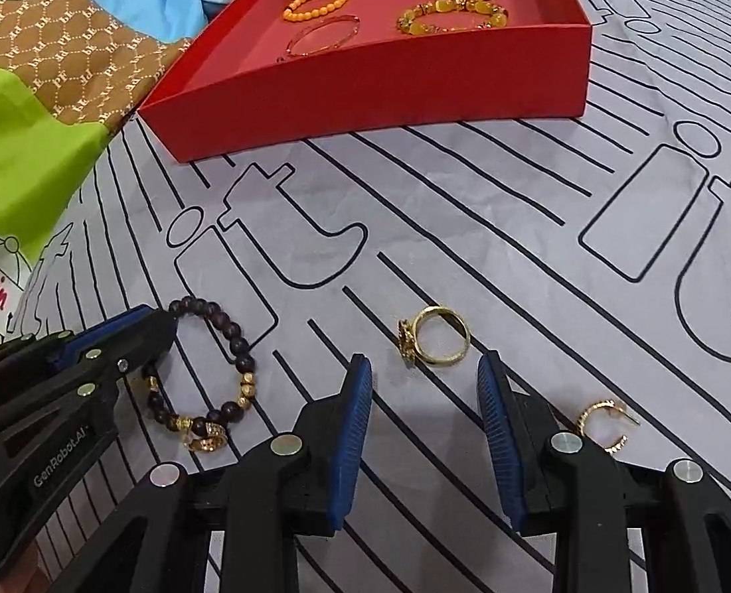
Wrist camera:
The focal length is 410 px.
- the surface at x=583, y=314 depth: 4.9 inches.
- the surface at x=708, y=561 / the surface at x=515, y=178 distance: 5.9 inches.
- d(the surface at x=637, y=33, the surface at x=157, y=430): 13.6 inches.
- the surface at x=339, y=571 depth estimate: 4.4 inches.
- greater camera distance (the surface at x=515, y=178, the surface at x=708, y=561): The surface at x=515, y=178.
